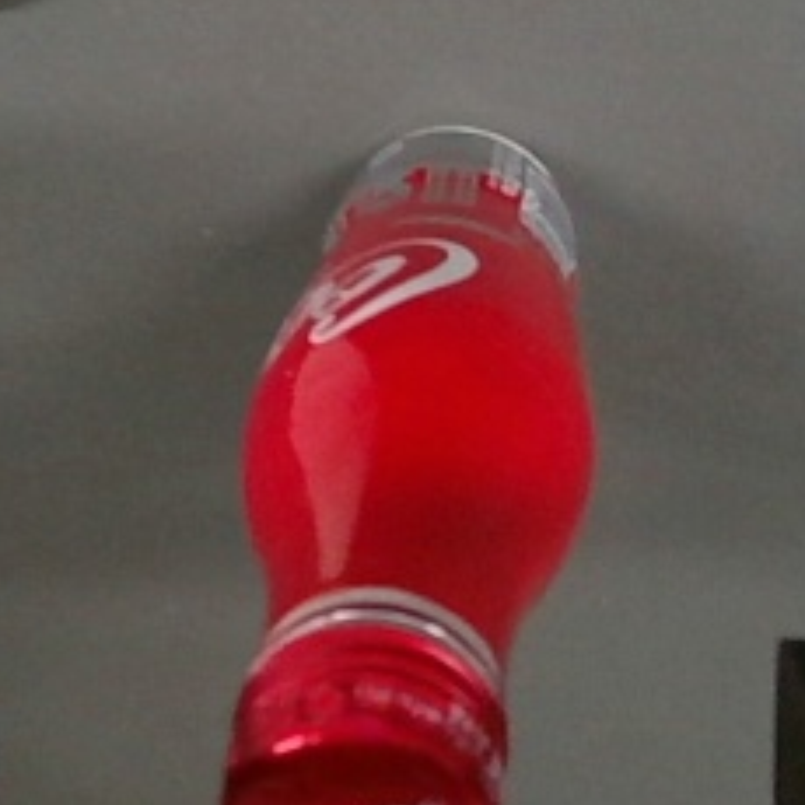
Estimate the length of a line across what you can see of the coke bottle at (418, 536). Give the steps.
Real size ≈ 4.1 cm
Endpoints: (251, 525), (569, 546)
Size in pixels = sqrt((569 - 251)^2 + (546 - 525)^2) = 319 px
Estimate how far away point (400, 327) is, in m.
0.188
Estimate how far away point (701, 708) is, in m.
0.330
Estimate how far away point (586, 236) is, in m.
0.297
